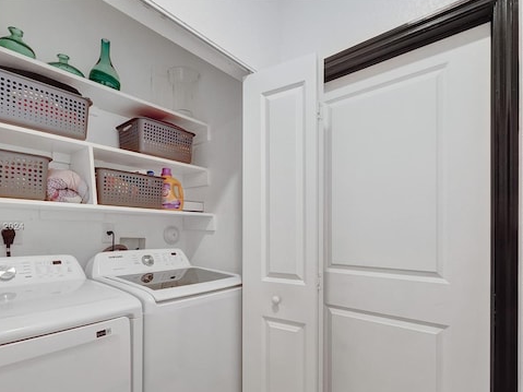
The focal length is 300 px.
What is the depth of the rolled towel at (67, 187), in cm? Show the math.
Edges: (46, 188), (88, 188)
Physical span ≈ 20.8 cm
Apparent span = 88 - 46 = 42 px
Distance from the camera = focal length × physical span / apparent span = 300 × 20.8 / 42 = 148.6 cm
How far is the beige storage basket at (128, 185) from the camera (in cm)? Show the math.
Edges: (95, 186), (162, 190)
Physical span ≈ 38.0 cm
Apparent span = √((162 - 95)² + (190 - 186)²) = 67 px
Distance from the camera = focal length × physical span / apparent span = 300 × 38.0 / 67 = 170.1 cm
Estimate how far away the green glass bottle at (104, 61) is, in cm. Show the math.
Edges: (104, 38), (104, 85)
Physical span ≈ 26.5 cm
Apparent span = 85 - 38 = 47 px
Distance from the camera = focal length × physical span / apparent span = 300 × 26.5 / 47 = 169.1 cm
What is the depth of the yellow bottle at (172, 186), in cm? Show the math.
Edges: (169, 168), (171, 209)
Physical span ≈ 27.1 cm
Apparent span = √((171 - 169)² + (209 - 168)²) = 41 px
Distance from the camera = focal length × physical span / apparent span = 300 × 27.1 / 41 = 198.3 cm
